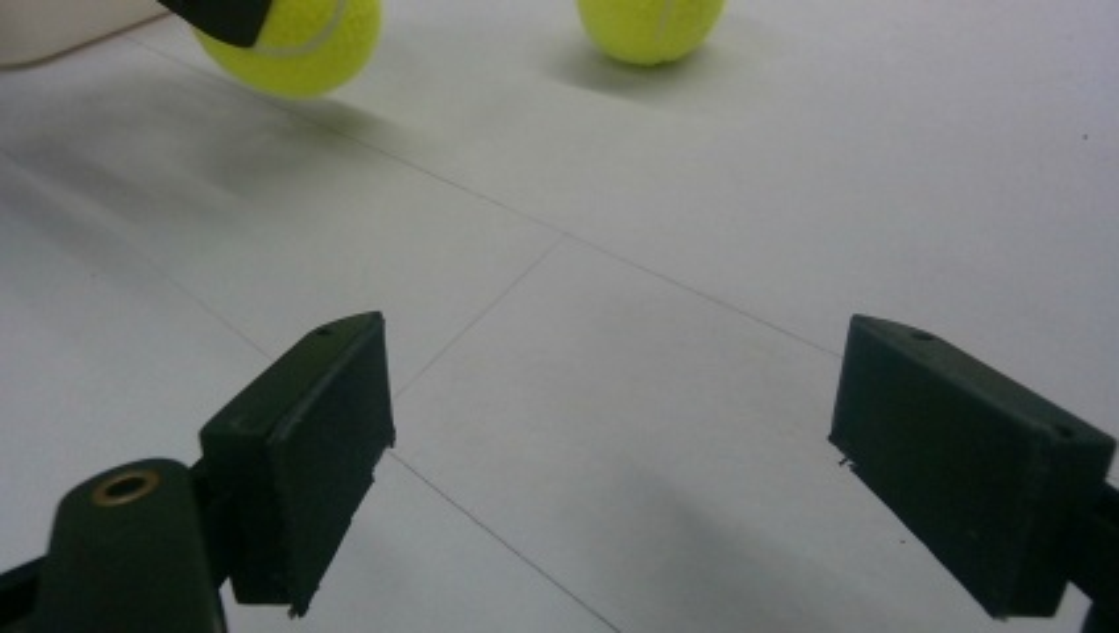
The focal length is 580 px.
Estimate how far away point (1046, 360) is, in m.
0.154
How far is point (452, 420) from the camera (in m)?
0.154
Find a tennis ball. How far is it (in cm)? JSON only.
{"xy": [312, 48], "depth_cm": 19.4}
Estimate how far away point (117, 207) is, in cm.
22.6
